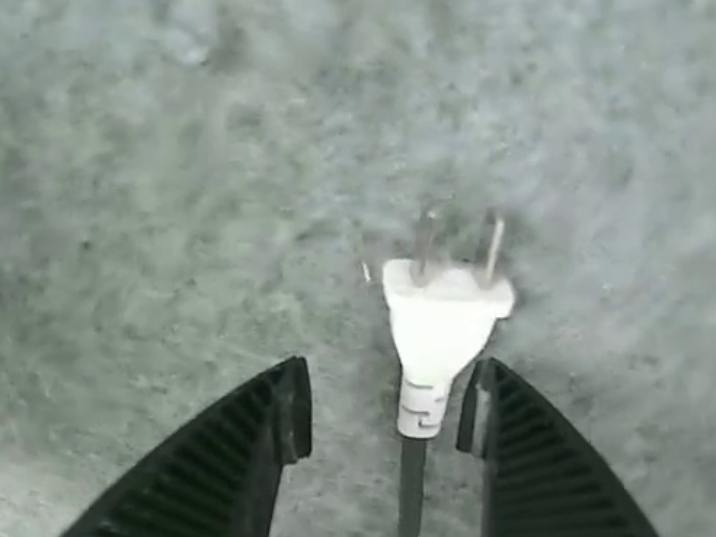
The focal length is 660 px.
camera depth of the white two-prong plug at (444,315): 6in
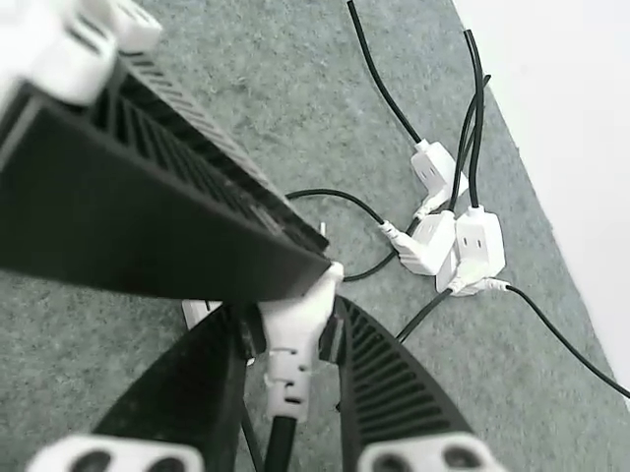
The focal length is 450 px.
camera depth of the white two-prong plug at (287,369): 5in
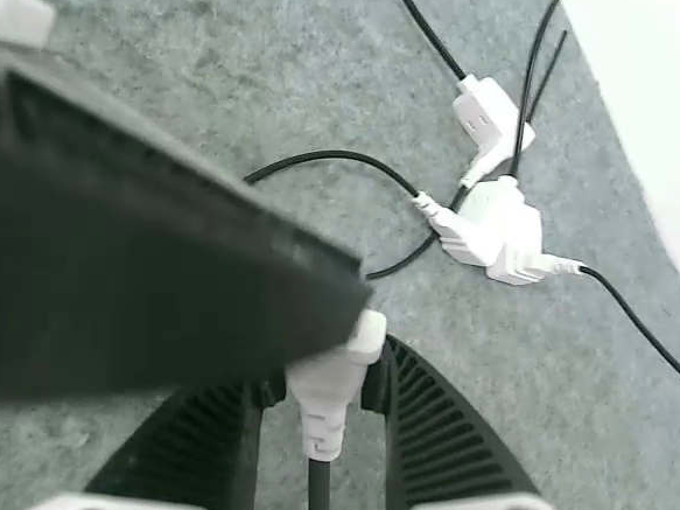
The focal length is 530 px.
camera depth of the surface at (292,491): 10in
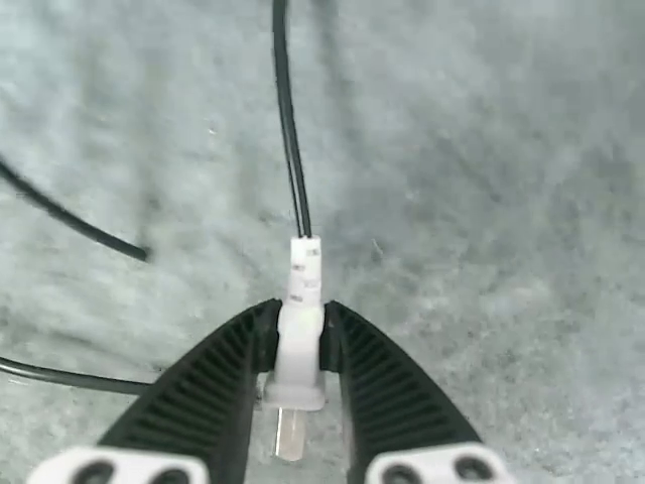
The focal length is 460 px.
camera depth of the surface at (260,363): 4in
